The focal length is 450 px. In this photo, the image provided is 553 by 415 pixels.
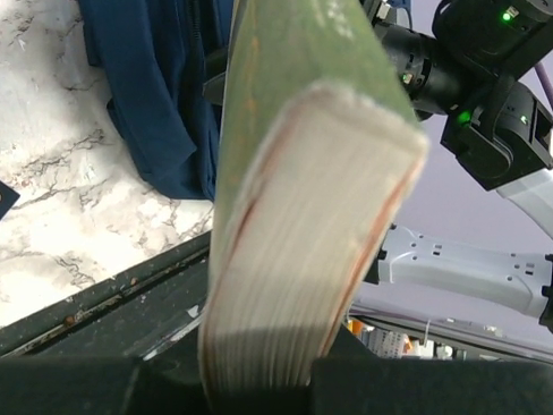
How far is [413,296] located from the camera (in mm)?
906

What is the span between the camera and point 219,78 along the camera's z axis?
0.979 feet

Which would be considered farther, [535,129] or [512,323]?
[512,323]

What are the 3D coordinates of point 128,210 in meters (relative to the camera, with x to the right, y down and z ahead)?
(-0.122, 0.003, 0.373)

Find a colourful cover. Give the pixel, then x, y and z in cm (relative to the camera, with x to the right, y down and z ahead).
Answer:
[297, 172], at (0.3, -0.4, 5.4)

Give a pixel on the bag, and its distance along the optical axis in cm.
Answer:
(150, 59), 28.6 cm

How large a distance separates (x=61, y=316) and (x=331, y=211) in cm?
33.3

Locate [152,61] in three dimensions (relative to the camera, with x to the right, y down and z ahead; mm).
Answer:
(-78, -92, 288)

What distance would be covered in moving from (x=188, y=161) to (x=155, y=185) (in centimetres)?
4.1

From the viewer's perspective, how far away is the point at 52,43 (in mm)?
294

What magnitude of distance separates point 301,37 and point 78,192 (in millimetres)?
302

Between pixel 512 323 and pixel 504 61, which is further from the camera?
pixel 512 323

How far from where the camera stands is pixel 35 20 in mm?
282

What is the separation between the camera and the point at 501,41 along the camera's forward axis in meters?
0.295

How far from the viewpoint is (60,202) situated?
317mm

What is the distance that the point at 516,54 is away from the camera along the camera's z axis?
0.992ft

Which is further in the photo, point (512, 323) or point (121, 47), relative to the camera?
point (512, 323)

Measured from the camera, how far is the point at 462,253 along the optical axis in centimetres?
52.1

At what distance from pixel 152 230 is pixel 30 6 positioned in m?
0.192
